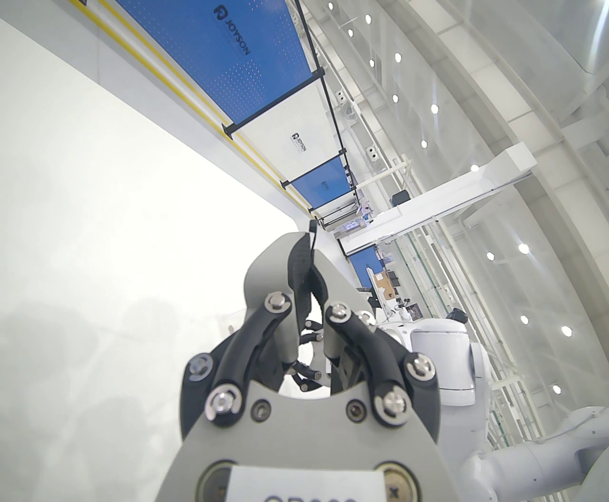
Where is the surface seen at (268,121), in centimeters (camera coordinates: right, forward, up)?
(-47.6, 254.9, 147.2)

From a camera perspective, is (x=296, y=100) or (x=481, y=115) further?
(x=481, y=115)

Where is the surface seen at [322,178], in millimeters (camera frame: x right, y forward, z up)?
(227, 4076, 1314)

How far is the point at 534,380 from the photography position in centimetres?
467.0

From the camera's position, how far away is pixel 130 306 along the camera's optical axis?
0.692 feet

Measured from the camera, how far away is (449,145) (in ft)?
15.83

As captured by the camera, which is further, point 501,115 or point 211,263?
point 501,115

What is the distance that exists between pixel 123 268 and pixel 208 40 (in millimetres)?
2186

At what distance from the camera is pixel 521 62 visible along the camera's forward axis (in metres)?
3.00

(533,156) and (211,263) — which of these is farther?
(533,156)

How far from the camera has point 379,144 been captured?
6034 millimetres

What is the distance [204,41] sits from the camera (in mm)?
1596

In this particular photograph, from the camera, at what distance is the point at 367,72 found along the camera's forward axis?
19.322 ft

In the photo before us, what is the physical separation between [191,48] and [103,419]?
2329 mm

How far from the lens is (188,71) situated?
69.59 inches

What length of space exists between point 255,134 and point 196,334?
9.420ft

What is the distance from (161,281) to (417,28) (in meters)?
6.50
